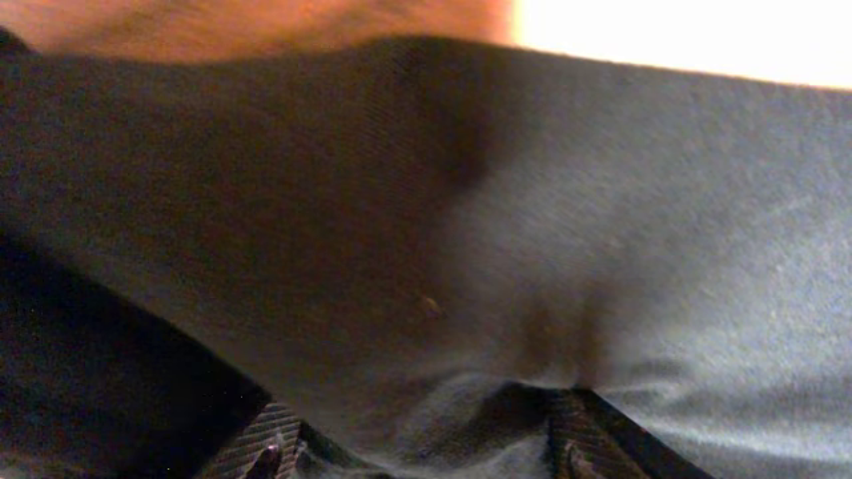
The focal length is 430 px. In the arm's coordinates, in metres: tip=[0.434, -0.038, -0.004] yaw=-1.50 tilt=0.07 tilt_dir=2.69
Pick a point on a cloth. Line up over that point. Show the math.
Cloth: pixel (450, 226)
Spot straight below the gripper: (423, 393)
Offset right in the picture ≈ 0.004 m
Offset up in the picture ≈ 0.041 m
Picture right, in the arm's axes = (cos(yaw), sin(yaw)) = (cos(-1.50), sin(-1.50)) = (0.071, -0.997)
Picture up, in the arm's axes = (-sin(yaw), cos(yaw)) = (0.997, 0.071)
Move = offset right × picture right + offset up × picture up = 0.004 × (0.071, -0.997) + 0.041 × (0.997, 0.071) = (0.041, -0.001) m
Goal = tip + move = (0.434, -0.038) + (0.041, -0.001) = (0.475, -0.039) m
Distance to move = √(0.041² + (-0.001)²) = 0.041 m
Lined up to begin with (within 0.02 m)? 0.041 ≥ 0.02, so no
